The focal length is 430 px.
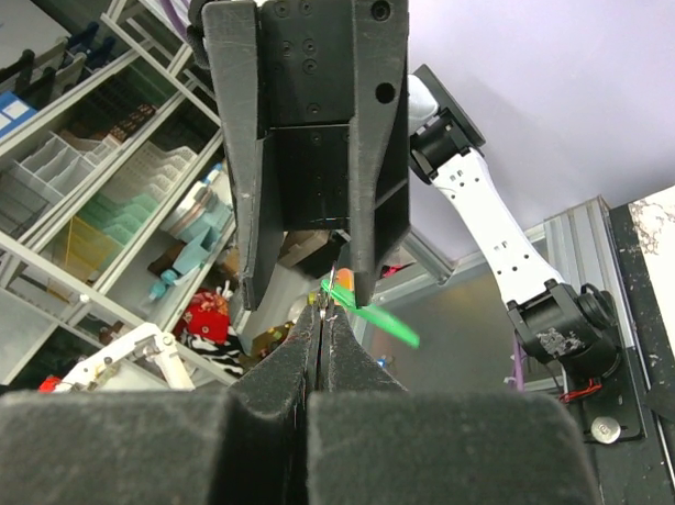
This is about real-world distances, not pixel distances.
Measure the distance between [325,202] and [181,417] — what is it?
17.7 centimetres

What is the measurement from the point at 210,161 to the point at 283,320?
3.499ft

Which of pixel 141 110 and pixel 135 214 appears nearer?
pixel 135 214

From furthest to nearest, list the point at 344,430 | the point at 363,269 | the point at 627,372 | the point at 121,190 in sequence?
1. the point at 121,190
2. the point at 627,372
3. the point at 363,269
4. the point at 344,430

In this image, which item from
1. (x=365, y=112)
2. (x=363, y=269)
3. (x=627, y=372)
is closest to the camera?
(x=363, y=269)

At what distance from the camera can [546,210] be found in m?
0.730

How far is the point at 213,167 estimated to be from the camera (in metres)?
2.509

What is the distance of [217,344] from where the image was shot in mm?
1947

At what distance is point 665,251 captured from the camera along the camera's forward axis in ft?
1.786

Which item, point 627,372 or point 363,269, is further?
point 627,372

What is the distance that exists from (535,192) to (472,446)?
0.760 m

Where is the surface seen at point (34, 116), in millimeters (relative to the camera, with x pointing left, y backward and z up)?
(1277, -1823, 573)

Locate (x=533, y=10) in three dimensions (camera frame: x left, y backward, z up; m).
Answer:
(-0.241, -0.523, 0.297)

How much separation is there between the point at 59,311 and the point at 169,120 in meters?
1.248

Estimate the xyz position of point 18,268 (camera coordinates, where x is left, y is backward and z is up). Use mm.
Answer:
(1273, -1720, -64)

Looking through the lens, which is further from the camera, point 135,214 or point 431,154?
point 135,214

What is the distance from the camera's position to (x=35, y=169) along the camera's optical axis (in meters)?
1.835

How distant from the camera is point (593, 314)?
440 mm

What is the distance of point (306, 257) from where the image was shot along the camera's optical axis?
300.3 cm

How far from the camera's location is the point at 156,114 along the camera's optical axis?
2326 millimetres

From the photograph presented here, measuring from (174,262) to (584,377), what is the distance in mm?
2068

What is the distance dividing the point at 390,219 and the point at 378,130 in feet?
0.161

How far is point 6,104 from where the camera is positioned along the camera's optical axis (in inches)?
70.41
